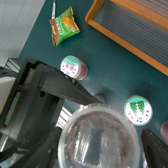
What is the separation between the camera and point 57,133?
99 millimetres

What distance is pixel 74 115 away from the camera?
90 millimetres

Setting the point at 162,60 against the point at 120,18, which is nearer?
the point at 162,60

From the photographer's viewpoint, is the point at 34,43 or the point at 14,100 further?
the point at 34,43

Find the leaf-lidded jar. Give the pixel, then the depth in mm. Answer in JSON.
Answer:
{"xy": [138, 110], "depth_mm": 273}

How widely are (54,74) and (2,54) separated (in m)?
0.674

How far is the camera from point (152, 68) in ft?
1.076

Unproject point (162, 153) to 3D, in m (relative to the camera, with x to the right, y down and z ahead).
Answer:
(0.056, 0.047, 0.061)

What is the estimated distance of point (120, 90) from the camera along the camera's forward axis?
0.376 m

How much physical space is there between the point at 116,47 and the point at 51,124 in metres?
0.371

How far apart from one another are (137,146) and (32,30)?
698mm

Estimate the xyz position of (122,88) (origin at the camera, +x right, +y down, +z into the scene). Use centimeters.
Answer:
(16.1, 1.6, 37.3)

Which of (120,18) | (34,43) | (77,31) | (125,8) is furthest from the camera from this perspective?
(34,43)

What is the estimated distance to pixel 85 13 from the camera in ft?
1.468

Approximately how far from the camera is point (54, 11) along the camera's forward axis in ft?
1.703

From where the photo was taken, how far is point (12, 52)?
2.074 feet

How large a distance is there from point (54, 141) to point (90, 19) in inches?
18.06

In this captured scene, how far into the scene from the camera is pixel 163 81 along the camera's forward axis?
0.312 metres
